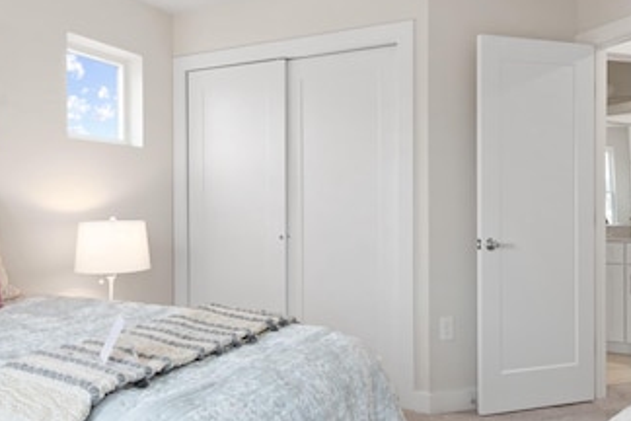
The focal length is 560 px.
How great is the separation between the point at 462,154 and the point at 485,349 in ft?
3.56

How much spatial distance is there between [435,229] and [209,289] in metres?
1.59

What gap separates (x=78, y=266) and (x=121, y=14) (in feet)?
5.26

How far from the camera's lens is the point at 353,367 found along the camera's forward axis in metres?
1.71

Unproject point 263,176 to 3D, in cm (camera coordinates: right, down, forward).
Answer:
(-34, -22, 366)

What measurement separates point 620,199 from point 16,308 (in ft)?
14.6

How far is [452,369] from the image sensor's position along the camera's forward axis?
10.6 feet

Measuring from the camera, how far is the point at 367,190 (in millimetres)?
3395

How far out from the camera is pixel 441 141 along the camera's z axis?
10.5 feet

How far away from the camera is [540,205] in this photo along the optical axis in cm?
325

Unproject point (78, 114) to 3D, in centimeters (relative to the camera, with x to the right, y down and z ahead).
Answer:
(-141, -57, 328)

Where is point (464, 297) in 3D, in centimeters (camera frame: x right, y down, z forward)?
(84, 49, 326)

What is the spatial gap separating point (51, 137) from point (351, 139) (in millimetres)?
1697

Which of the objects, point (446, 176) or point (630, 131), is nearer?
point (446, 176)

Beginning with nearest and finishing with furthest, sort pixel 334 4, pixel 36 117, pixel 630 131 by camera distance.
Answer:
pixel 36 117 → pixel 334 4 → pixel 630 131

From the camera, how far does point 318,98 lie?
3497mm

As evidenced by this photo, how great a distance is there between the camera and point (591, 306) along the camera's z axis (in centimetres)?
335

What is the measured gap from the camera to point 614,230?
462cm

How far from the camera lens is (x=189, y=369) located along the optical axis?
4.86 ft

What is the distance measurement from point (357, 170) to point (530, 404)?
1639 millimetres

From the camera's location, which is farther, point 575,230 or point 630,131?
point 630,131

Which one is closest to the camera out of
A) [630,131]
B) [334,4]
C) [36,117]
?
[36,117]
